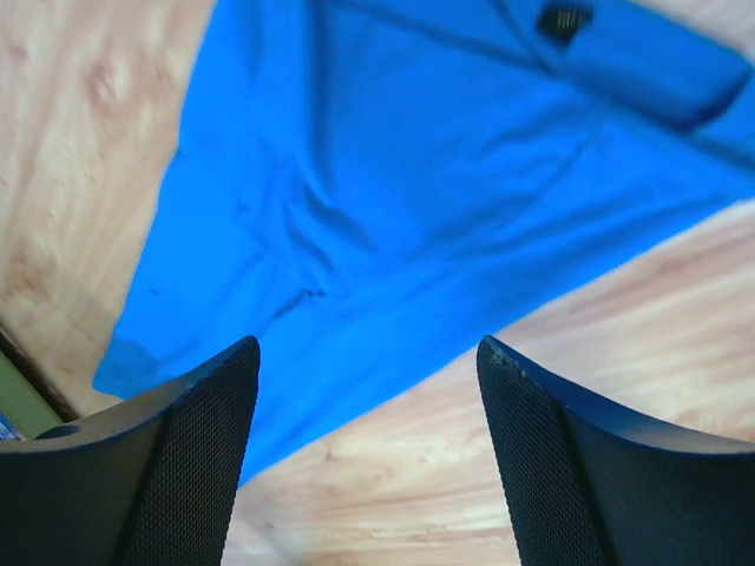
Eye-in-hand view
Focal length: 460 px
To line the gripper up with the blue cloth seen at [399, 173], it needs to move 1.6cm right.
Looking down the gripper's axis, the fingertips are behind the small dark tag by 12.3cm.
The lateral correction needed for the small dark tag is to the right.
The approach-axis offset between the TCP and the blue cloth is 12.6cm.
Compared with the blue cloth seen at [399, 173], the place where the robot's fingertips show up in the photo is lower.
